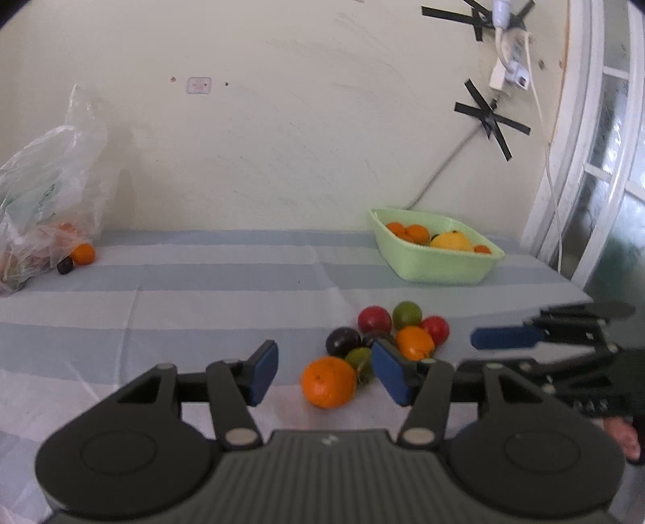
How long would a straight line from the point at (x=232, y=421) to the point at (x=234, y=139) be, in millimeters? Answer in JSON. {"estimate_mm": 404}
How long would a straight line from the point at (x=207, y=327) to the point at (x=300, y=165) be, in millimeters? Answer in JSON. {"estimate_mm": 287}
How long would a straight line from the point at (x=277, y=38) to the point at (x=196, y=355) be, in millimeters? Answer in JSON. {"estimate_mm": 400}
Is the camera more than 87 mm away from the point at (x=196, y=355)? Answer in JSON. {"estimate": true}
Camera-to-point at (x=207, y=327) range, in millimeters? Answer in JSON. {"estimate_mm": 241}
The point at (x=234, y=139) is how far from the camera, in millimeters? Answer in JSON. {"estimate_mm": 376}
